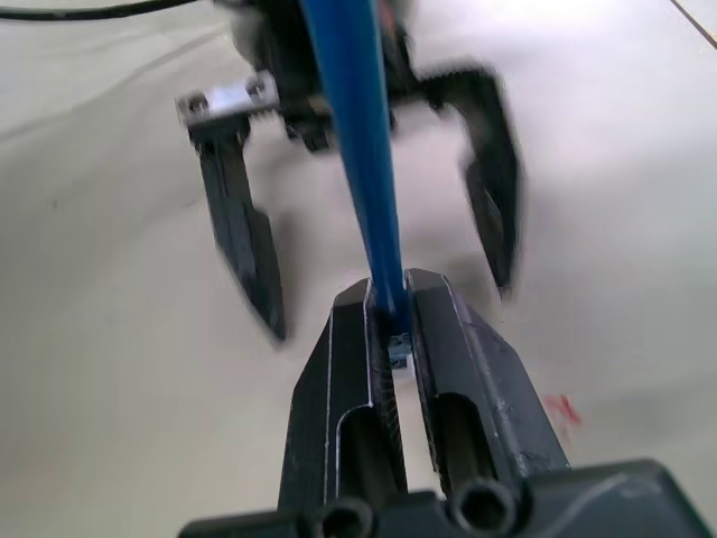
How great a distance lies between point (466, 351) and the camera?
6.8 cm

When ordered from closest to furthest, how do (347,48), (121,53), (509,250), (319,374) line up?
(347,48)
(319,374)
(509,250)
(121,53)

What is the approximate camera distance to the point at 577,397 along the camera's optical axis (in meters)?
0.142

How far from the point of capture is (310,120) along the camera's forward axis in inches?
6.46

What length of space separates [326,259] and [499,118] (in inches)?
3.28

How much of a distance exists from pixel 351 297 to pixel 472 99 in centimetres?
10.6

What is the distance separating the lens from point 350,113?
2.11 inches

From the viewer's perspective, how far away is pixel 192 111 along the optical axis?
6.19 inches

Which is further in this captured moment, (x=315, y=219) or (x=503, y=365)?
(x=315, y=219)

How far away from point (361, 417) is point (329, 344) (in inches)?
0.58

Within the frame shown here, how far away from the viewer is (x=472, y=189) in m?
0.157

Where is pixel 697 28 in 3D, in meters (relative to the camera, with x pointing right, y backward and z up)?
(0.164, -0.208, 0.114)

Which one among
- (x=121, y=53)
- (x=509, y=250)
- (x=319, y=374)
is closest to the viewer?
(x=319, y=374)

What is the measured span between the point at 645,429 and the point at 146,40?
1.008 feet

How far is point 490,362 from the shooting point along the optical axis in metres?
0.066

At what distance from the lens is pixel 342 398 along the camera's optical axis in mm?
65

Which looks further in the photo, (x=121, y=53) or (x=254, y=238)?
(x=121, y=53)

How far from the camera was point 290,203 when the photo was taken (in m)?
0.192

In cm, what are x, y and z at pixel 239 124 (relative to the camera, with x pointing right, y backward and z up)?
(-4.1, -15.9, 5.2)

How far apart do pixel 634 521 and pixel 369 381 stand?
1.40 inches

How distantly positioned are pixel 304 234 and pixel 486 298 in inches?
3.07

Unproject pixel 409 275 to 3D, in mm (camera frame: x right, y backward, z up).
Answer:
(11, -88, -1)

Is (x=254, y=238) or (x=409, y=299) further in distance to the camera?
(x=254, y=238)
